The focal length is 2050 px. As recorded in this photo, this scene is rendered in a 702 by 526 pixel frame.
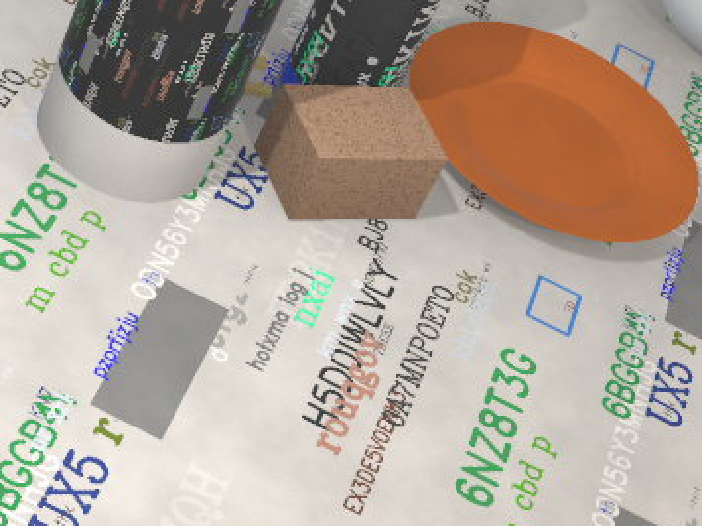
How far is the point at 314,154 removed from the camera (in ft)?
3.246

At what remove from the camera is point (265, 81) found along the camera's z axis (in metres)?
1.085

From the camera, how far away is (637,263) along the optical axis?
1.096 m

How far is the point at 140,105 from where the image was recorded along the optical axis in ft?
3.082

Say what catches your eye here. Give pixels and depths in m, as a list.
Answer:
- plate (555, 132): 1.144 m
- box (350, 152): 0.996 m
